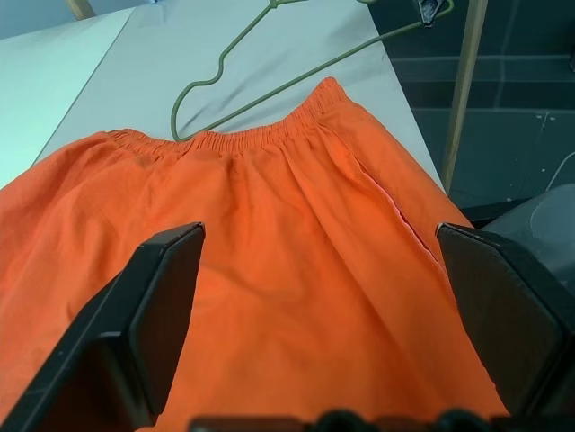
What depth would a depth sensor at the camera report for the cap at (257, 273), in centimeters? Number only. no cap in this image
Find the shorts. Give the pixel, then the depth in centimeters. (296, 270), 20.2 cm
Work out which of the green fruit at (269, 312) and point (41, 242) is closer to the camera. no green fruit in this image
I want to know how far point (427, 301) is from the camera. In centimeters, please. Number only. 17.1
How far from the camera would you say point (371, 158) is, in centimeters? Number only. 22.4
